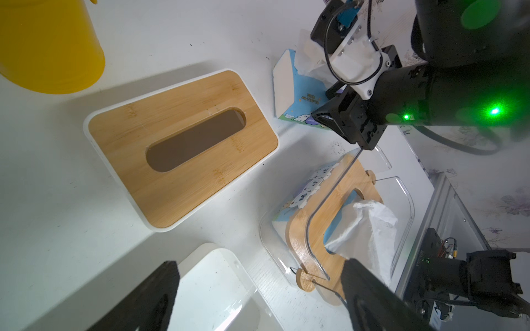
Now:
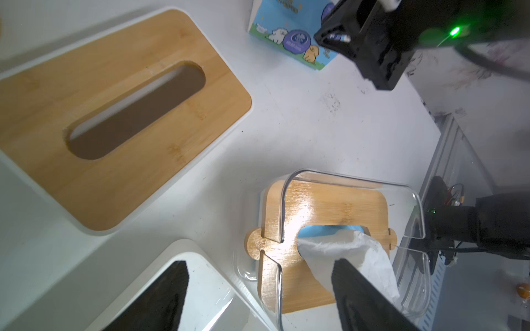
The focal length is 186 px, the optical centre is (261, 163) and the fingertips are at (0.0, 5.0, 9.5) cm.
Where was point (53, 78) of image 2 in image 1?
[146, 110]
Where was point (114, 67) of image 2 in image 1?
[185, 107]
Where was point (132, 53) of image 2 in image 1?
[198, 99]
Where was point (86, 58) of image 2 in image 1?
[169, 99]
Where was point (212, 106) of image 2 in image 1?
[249, 142]
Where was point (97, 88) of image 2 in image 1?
[172, 121]
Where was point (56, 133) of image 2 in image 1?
[141, 149]
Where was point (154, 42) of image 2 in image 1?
[214, 92]
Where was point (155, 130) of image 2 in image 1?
[206, 156]
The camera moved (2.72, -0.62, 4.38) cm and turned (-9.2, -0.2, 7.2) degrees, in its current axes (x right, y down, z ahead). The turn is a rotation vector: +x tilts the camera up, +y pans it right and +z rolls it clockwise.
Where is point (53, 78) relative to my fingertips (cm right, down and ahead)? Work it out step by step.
In image 1: (146, 110)
Lens distortion: small
Without the rotation = (146, 110) rotated by (9.2, 0.2, -7.2) degrees = (133, 92)
Parallax in x = 133 - 53 = 80 px
Pixels from centre = 133 - 261 = -128 px
Depth = (focal length * move right - pixels from centre * move ahead) / parallax = (186 * 2.72 - (-128) * 4.38) / 80 = (505.92 - (-560.64)) / 80 = 1066.56 / 80 = 13.3 cm
Right of the camera ~ -14.9 cm
Down from the camera ~ -5.7 cm
Offset = (right, down, depth) - fingertips = (-14.9, -5.7, 13.3) - (0.0, 5.0, 9.5) = (-14.9, -10.7, 3.8) cm
Is that point where the fingertips would close? no
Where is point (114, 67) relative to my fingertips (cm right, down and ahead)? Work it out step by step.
In image 1: (185, 107)
Lens distortion: small
Without the rotation = (185, 107) rotated by (9.2, 0.2, -7.2) degrees = (172, 84)
Parallax in x = 172 - 114 = 58 px
Pixels from centre = 172 - 261 = -89 px
Depth = (focal length * move right - pixels from centre * move ahead) / parallax = (186 * 2.72 - (-89) * 4.38) / 58 = (505.92 - (-389.82)) / 58 = 895.74 / 58 = 15.4 cm
Right of the camera ~ -12.2 cm
Down from the camera ~ -7.4 cm
Offset = (right, down, depth) - fingertips = (-12.2, -7.4, 15.4) - (0.0, 5.0, 9.5) = (-12.2, -12.4, 5.9) cm
Is that point where the fingertips would close? no
